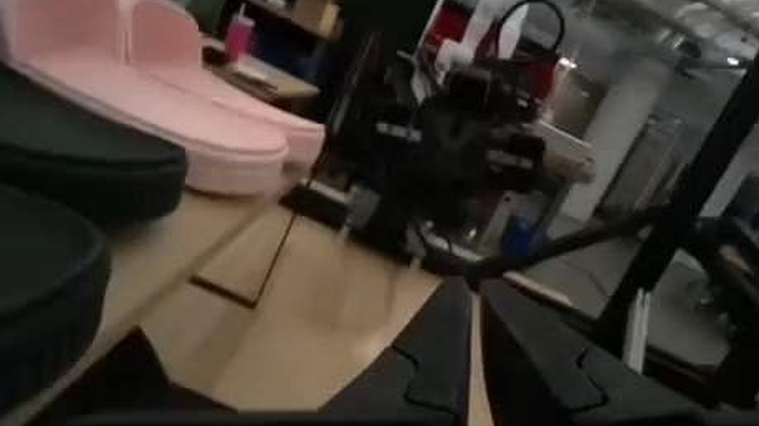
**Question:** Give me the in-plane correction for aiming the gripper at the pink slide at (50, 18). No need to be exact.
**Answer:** You'd go 20 centimeters left and 6 centimeters up.

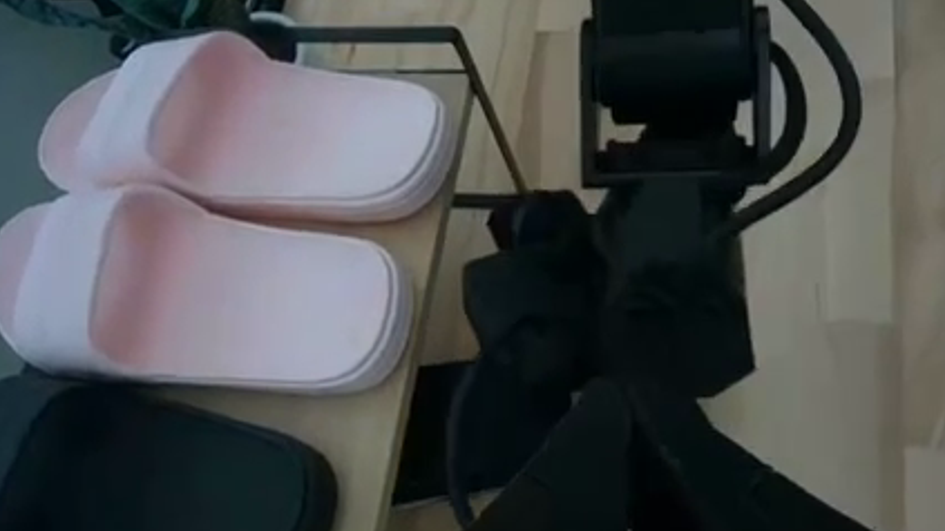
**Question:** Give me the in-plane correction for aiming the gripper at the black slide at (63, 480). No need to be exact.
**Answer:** You'd go 23 centimeters left and 13 centimeters down.

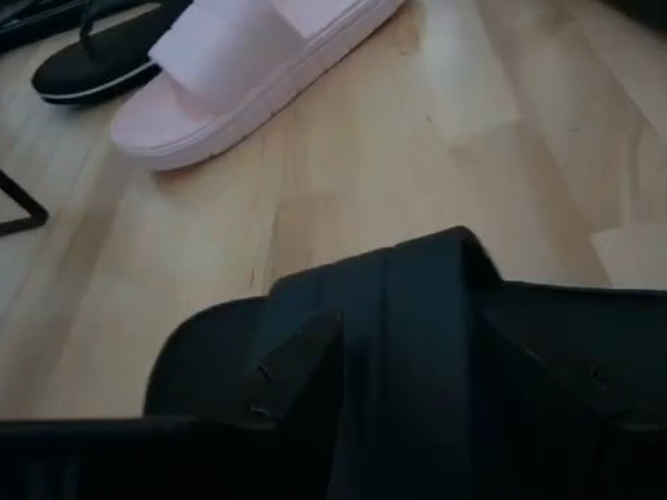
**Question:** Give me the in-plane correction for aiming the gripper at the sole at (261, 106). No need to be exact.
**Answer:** You'd go 8 centimeters left and 5 centimeters up.

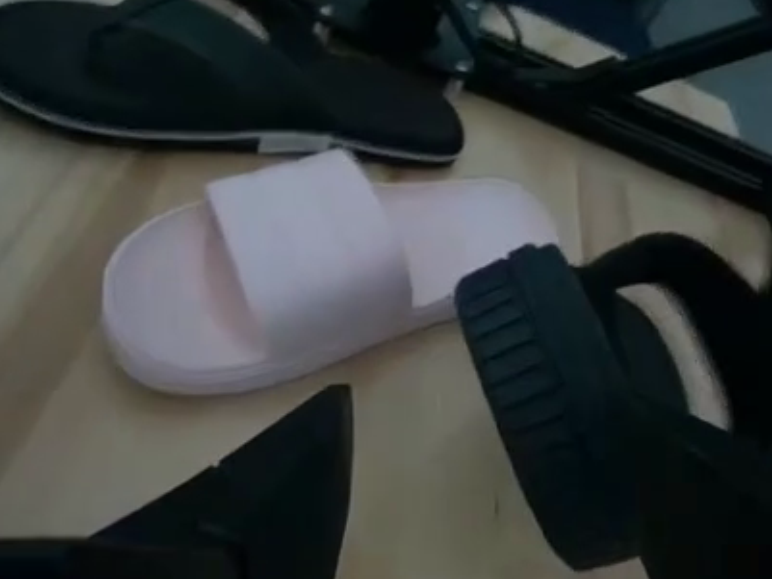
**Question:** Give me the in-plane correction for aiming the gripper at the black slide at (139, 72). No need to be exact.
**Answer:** You'd go 17 centimeters left and 6 centimeters up.

